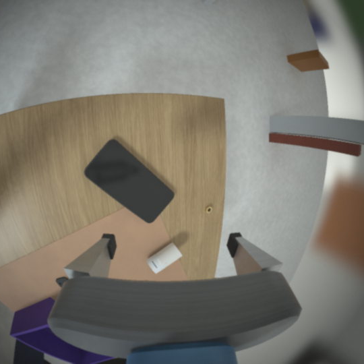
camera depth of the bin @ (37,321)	167 millimeters.
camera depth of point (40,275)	211 millimeters.
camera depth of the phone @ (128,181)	249 millimeters.
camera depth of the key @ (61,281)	230 millimeters.
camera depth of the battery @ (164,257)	292 millimeters.
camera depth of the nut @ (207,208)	338 millimeters.
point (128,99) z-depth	228 millimeters.
